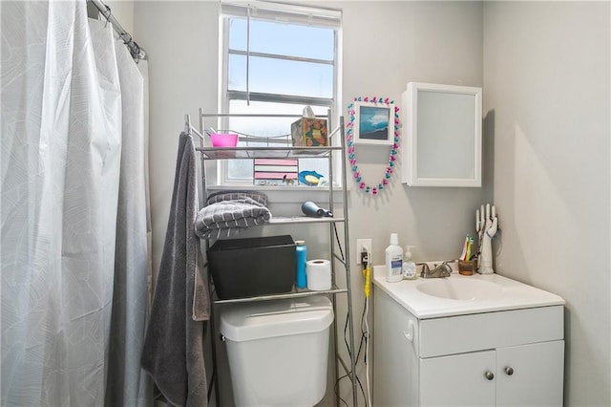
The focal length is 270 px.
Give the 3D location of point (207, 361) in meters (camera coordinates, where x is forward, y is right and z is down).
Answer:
(1.26, -0.45, 0.73)

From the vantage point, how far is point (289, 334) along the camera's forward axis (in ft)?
3.32

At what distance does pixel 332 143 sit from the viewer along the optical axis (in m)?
1.45

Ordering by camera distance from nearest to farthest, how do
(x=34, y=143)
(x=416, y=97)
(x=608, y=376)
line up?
(x=34, y=143) < (x=608, y=376) < (x=416, y=97)

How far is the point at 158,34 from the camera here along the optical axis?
125cm

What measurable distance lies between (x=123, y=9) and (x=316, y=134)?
95 centimetres

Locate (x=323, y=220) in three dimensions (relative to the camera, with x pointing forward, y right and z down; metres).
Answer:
(1.07, 0.07, 0.07)

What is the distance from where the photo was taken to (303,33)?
148 cm

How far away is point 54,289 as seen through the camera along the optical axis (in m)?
0.61

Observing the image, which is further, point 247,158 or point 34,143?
point 247,158

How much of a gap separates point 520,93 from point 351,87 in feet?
2.66

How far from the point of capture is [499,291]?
1.23 meters

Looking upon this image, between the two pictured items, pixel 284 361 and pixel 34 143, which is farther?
pixel 284 361

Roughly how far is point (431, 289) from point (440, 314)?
15.9 inches

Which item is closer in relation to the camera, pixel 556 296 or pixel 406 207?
pixel 556 296

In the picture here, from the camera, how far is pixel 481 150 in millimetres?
1485

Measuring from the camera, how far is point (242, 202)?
114cm

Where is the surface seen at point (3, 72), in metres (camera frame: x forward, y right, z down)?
(0.50, -0.56, -0.24)

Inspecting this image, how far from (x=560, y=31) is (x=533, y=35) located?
13 centimetres

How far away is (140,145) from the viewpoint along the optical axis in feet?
3.40

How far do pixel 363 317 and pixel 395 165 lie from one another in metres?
0.81

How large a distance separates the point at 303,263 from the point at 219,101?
0.86m

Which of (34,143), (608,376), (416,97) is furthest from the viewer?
(416,97)
